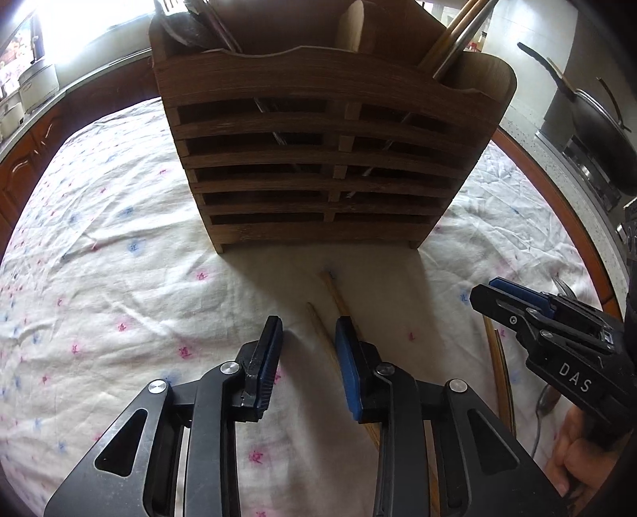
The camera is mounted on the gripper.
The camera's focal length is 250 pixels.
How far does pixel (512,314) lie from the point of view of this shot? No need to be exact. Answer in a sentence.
I'd estimate 10cm.

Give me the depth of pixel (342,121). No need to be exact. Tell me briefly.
About 8cm from the camera.

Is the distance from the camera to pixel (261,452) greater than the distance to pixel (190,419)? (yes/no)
Yes.

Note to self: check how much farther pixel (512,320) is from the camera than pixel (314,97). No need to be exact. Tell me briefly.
3cm farther.

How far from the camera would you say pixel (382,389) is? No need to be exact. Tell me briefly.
7cm.

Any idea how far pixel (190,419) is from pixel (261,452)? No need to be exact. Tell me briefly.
Best guess: 5cm.

